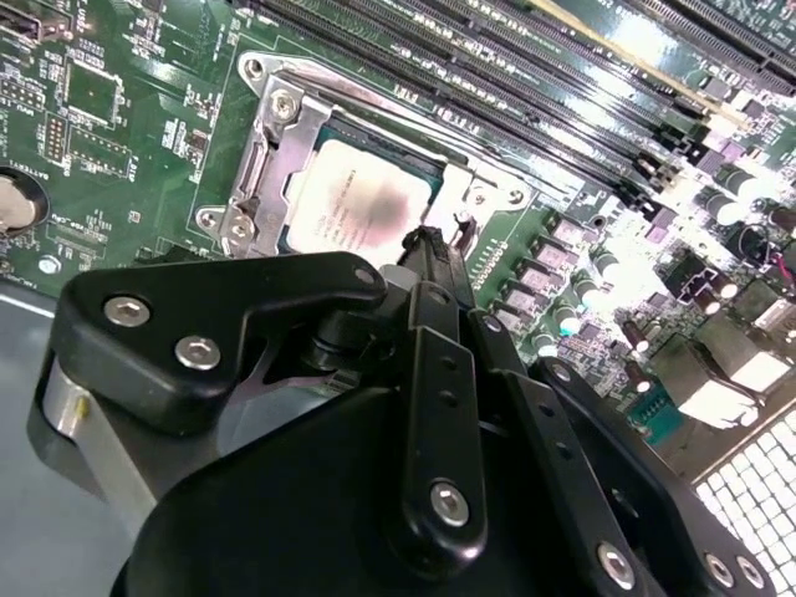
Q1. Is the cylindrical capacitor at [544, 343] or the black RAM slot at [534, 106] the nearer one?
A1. black RAM slot

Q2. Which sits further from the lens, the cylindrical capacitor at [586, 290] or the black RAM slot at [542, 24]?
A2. cylindrical capacitor

